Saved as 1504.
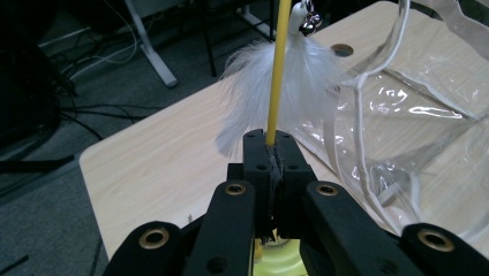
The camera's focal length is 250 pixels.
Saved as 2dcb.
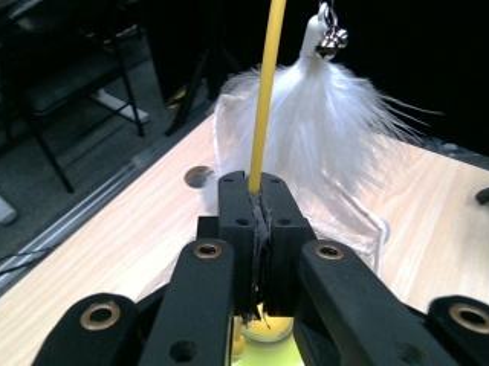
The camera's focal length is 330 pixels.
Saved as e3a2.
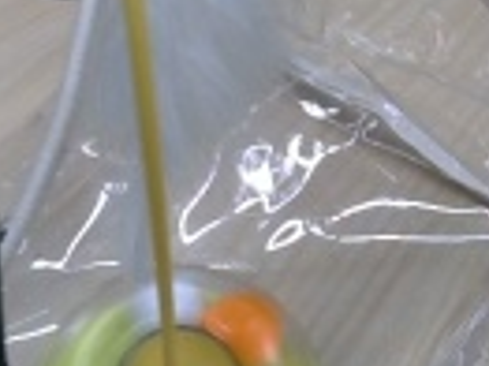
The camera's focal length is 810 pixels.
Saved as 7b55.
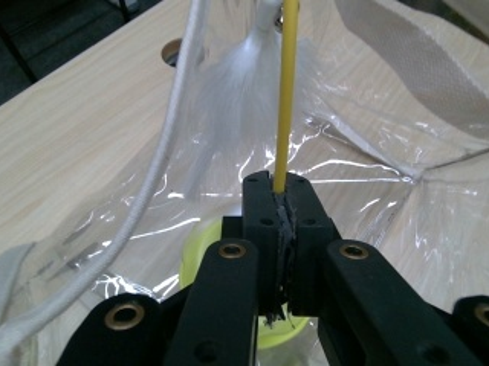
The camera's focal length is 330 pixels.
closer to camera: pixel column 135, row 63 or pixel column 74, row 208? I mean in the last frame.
Pixel column 74, row 208 is closer to the camera.
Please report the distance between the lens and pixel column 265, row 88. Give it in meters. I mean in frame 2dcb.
Its depth is about 0.09 meters.
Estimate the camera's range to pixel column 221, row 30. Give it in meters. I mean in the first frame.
Maybe 1.81 meters.
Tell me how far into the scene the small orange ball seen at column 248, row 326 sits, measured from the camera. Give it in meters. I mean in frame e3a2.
About 0.25 meters from the camera.
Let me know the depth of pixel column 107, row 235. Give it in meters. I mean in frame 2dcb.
Depth: 0.46 meters.
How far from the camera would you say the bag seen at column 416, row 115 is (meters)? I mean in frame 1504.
Its depth is about 0.42 meters.
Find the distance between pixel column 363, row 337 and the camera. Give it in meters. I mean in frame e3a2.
Its depth is about 0.31 meters.
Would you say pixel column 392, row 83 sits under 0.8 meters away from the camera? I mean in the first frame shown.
Yep.
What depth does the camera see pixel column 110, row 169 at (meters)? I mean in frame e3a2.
Close to 0.34 meters.
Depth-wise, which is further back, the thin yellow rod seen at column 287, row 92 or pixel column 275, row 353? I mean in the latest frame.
Pixel column 275, row 353 is further.
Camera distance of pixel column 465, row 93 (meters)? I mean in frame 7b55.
Looks like 0.14 meters.
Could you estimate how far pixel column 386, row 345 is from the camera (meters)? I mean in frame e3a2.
Somewhere near 0.31 meters.
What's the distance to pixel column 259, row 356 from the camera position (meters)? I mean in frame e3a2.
Somewhere near 0.24 meters.
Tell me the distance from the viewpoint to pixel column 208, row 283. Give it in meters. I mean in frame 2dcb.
0.06 meters from the camera.
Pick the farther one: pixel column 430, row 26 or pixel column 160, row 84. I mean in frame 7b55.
Pixel column 430, row 26, it's more distant.
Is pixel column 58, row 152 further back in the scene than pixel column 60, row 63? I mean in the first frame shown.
Nope.
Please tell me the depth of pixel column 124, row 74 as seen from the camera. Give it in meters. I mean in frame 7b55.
Somewhere near 0.35 meters.
